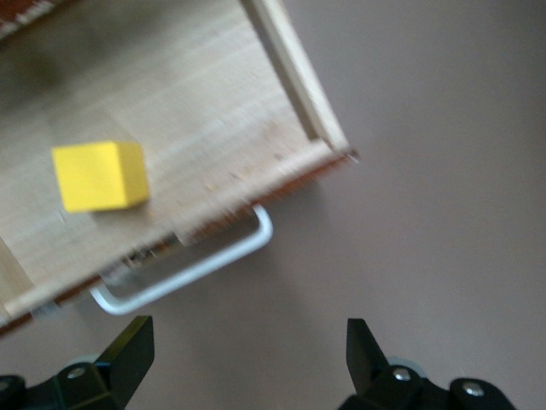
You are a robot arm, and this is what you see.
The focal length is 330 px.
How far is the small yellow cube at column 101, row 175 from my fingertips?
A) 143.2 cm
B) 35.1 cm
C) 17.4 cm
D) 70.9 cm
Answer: C
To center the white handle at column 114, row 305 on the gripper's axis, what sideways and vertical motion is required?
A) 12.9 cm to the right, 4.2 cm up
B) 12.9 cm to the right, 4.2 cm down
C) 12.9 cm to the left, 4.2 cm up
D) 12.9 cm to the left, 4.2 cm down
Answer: D
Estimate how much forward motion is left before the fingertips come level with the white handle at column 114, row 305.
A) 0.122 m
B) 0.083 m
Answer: A
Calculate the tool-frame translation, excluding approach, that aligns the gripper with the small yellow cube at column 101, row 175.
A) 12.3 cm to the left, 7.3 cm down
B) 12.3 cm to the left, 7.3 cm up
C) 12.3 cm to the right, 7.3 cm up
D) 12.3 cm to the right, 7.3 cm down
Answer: B
